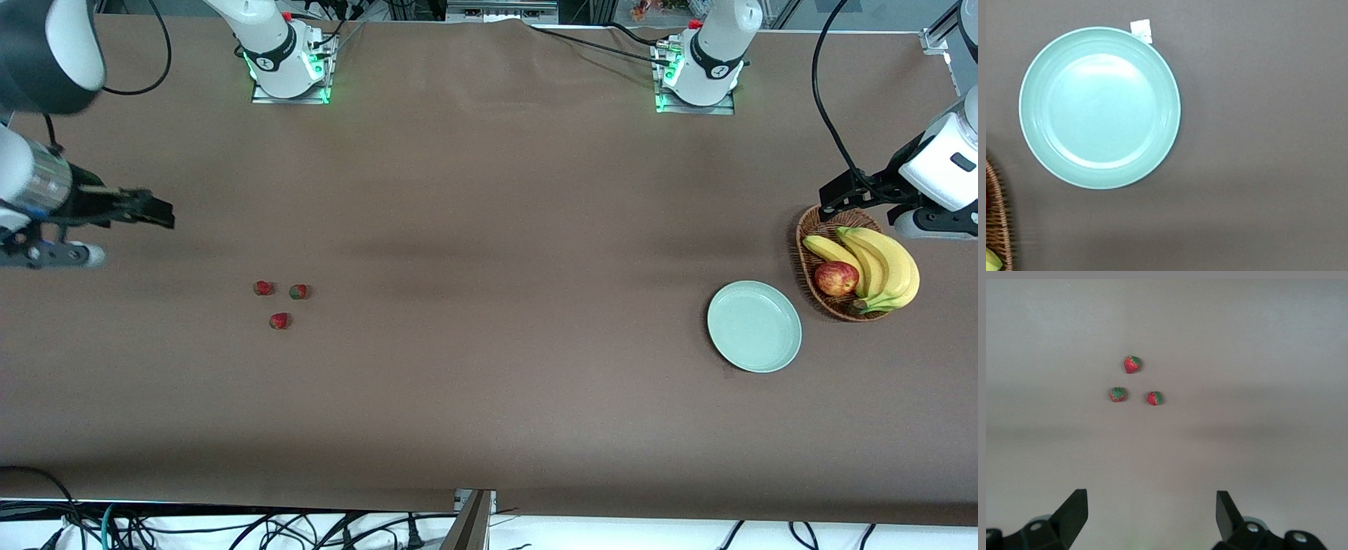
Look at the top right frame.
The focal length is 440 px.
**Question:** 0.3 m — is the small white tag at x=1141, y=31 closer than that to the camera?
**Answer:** No.

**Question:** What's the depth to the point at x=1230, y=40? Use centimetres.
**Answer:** 55.6 cm.

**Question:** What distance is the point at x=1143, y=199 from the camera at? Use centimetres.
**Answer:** 57.1 cm.

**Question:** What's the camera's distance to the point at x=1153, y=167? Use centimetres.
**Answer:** 54.6 cm.

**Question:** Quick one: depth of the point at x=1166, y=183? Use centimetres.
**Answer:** 56.9 cm.

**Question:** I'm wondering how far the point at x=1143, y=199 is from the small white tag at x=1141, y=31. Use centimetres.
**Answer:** 21.4 cm.

